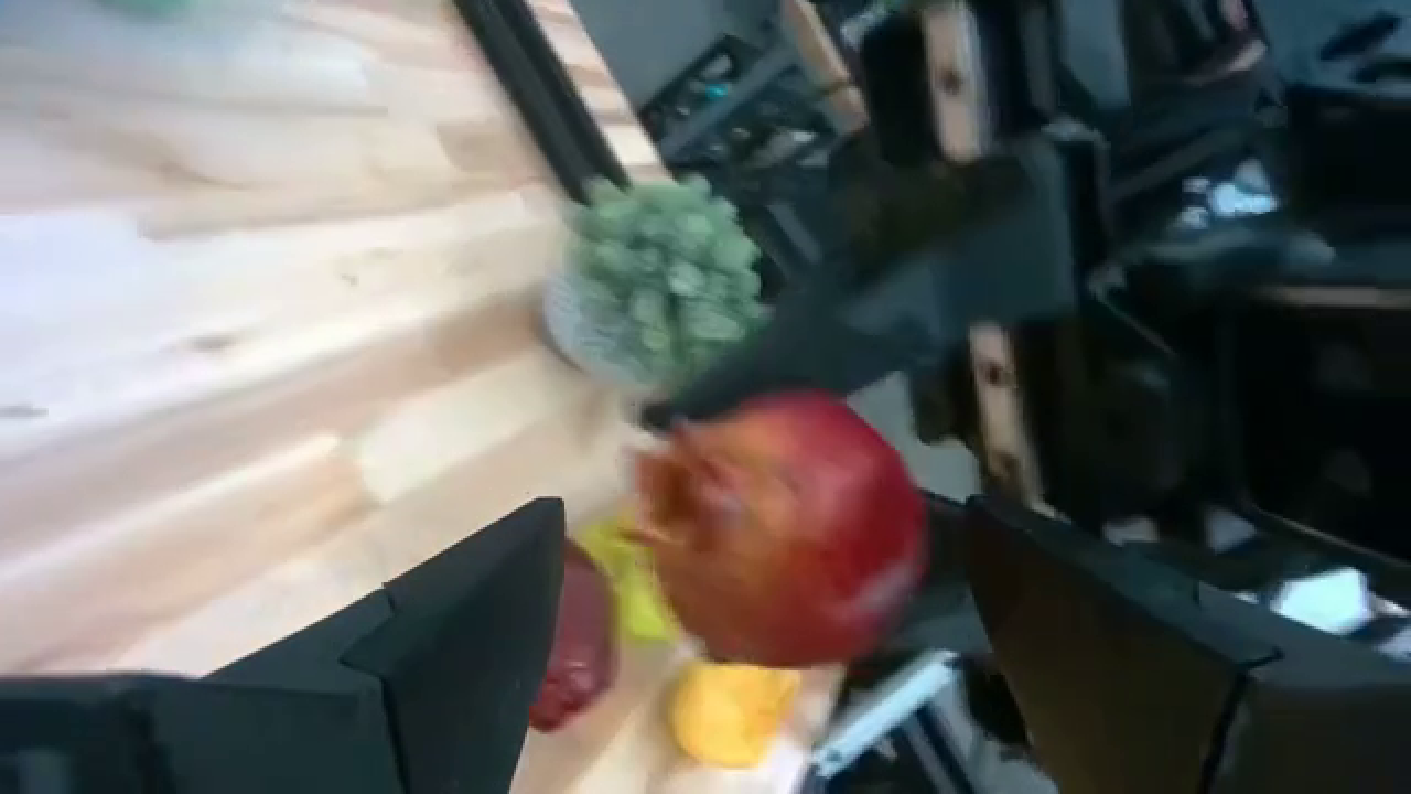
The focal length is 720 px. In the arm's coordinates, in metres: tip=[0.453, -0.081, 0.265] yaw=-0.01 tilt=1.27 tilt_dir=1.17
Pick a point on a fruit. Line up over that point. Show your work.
Fruit: at (781, 521)
Spot straight below the gripper: (776, 528)
Error right in the image ≈ -0.004 m
Error up in the image ≈ -0.002 m
Image right, in the arm's axes = (cos(yaw), sin(yaw)) = (cos(-0.01), sin(-0.01)) = (1.000, -0.010)
Image up, in the arm's axes = (-sin(yaw), cos(yaw)) = (0.010, 1.000)
Move = error right * image right + error up * image up = -0.004 * (1.000, -0.010) + (-0.002) * (0.010, 1.000) = (-0.004, -0.002) m
New position = tip + move = (0.453, -0.081) + (-0.004, -0.002) = (0.449, -0.083) m
Length of the move = sqrt((-0.004)^2 + (-0.002)^2) = 0.004 m
Lined up before the move (within 0.02 m)? 0.004 < 0.02, so yes
